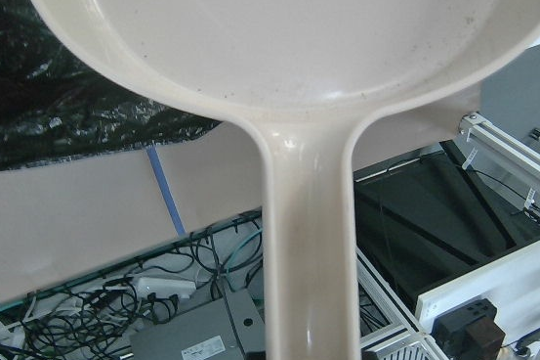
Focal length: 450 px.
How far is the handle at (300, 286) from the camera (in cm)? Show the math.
Actual size ≈ 3.0 cm
Endpoints: (266, 288), (357, 285)
Size in pixels = √((357 - 266)² + (288 - 285)²) = 91 px
Depth = focal length × actual size / size in pixels = 450 × 3.0 / 91 = 14.8 cm
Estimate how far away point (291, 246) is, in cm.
15.9
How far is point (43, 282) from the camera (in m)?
0.552
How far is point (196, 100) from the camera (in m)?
0.188
